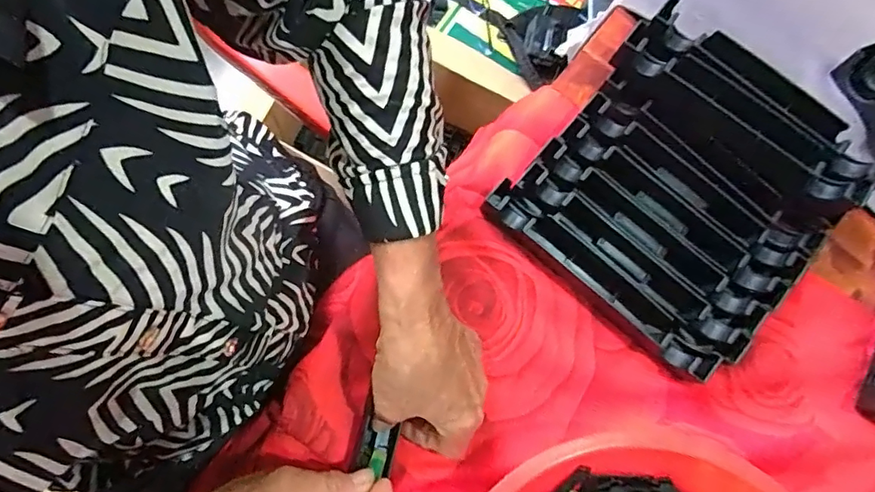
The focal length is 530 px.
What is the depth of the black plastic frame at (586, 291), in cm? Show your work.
Opposite edges: (492, 194), (700, 380)
Actual span: about 20.2 cm
Span in the image = sqrt((700 - 492)^2 + (380 - 194)^2) = 279 px
Distance = focal length * actual span / span in the image = 530 * 20.2 / 279 = 38.4 cm
